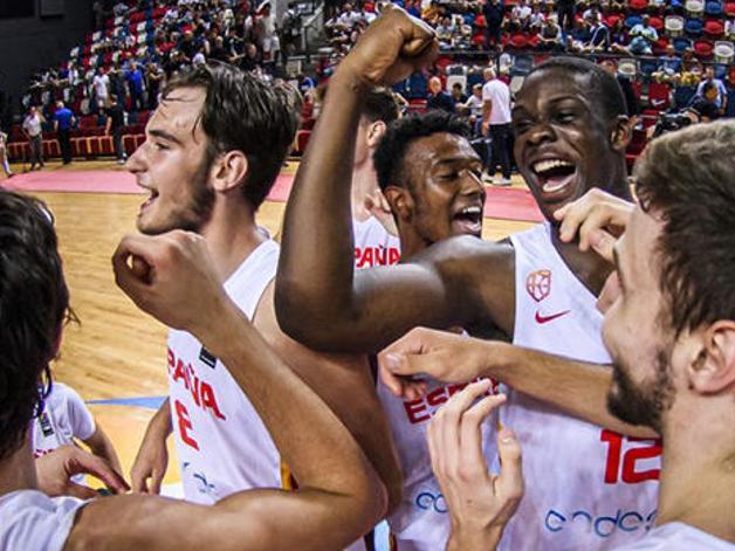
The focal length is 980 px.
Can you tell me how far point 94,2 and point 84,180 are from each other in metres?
10.8

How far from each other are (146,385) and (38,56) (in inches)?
803

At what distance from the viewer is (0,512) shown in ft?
5.67

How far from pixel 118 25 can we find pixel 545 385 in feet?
87.2

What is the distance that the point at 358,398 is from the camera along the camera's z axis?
2486 millimetres

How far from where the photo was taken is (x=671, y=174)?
1.52 m

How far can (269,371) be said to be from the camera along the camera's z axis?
195cm

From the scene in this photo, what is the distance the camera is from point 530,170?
9.77 ft

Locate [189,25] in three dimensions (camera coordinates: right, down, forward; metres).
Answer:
(-4.25, -5.98, 23.66)

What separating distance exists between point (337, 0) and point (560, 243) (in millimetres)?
20891

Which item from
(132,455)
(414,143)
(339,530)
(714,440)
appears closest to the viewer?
(714,440)

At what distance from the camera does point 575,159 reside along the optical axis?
9.58ft

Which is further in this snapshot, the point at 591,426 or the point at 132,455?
the point at 132,455

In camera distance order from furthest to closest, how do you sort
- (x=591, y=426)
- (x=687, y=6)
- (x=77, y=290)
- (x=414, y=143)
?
(x=687, y=6) → (x=77, y=290) → (x=414, y=143) → (x=591, y=426)

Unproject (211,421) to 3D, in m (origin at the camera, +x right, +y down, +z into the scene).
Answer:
(-0.44, 0.42, 2.81)

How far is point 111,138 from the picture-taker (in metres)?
21.6

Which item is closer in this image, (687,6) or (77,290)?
(77,290)

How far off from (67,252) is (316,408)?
37.3 ft

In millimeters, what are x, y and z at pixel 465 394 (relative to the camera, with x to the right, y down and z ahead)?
(177, 216, 1762)

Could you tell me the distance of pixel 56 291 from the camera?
179 centimetres

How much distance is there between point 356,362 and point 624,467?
72 centimetres

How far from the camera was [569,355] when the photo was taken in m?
2.49

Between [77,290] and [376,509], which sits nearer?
[376,509]
